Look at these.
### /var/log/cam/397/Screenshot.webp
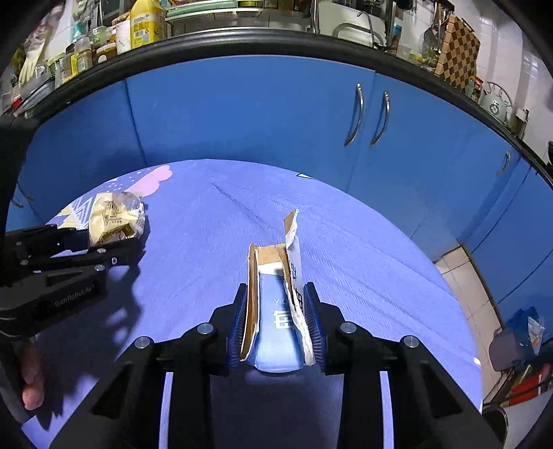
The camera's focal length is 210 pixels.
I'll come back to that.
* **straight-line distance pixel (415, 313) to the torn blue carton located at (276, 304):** 12.6cm
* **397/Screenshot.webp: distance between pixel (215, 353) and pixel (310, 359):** 4.5cm
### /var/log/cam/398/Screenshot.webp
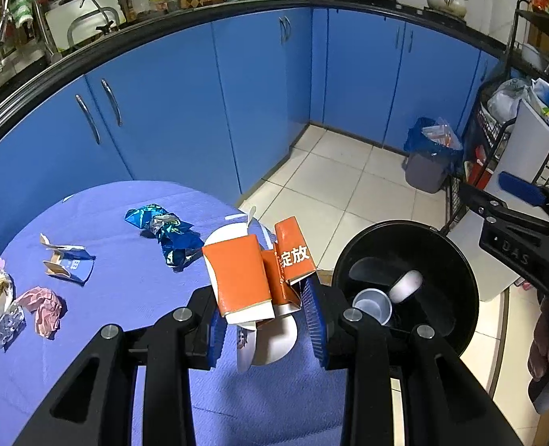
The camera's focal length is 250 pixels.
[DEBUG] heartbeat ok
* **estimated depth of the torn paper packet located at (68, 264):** 21.1cm
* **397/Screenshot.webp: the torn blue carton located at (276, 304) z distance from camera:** 10.8cm
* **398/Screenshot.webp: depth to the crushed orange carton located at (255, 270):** 9.2cm
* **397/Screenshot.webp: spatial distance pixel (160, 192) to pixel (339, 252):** 20.7cm
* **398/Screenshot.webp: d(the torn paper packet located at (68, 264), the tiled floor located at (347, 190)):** 106.5cm
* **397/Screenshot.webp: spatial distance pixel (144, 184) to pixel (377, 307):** 28.9cm
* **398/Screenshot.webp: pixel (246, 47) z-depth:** 62.0cm
